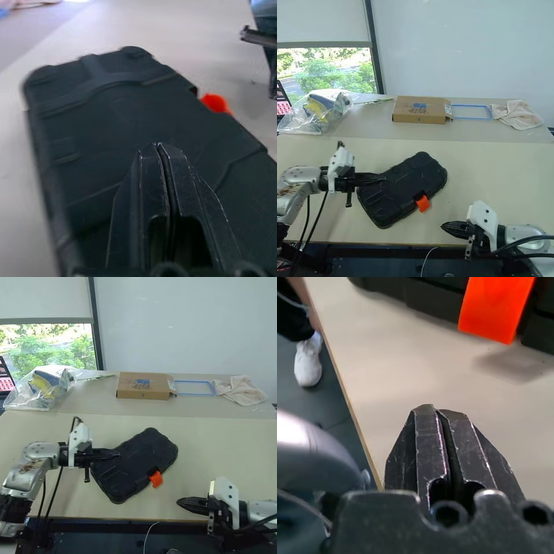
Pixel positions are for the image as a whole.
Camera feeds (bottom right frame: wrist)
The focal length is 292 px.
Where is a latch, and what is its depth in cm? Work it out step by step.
Pixel: (498, 295)
Endpoints: (466, 288), (525, 304)
Apparent span = √((525 − 466)² + (304 − 288)²) = 61 px
True span ≈ 3.0 cm
Depth = focal length × true span / apparent span = 292 × 3.0 / 61 = 14.4 cm
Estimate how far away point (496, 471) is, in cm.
6.9
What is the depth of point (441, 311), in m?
0.192
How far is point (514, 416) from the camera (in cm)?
16.3
